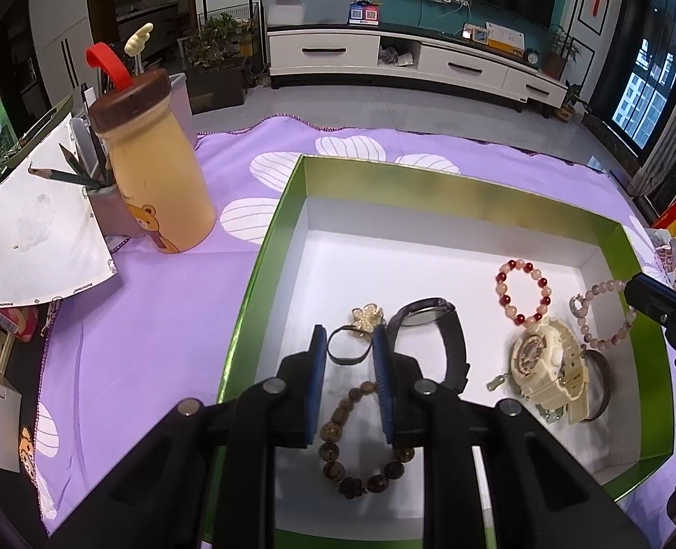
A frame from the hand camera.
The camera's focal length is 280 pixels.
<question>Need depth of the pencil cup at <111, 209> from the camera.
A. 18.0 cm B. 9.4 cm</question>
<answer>A. 18.0 cm</answer>
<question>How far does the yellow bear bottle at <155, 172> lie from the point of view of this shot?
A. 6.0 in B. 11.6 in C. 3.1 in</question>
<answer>A. 6.0 in</answer>
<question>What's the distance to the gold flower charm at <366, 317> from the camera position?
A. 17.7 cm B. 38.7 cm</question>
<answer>A. 17.7 cm</answer>
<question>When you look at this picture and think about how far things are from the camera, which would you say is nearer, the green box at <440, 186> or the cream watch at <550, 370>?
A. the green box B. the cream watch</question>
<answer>B. the cream watch</answer>
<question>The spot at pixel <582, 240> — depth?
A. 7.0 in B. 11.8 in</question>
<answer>A. 7.0 in</answer>
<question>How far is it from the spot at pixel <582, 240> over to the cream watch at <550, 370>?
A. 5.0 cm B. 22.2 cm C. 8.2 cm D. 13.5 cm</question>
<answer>D. 13.5 cm</answer>
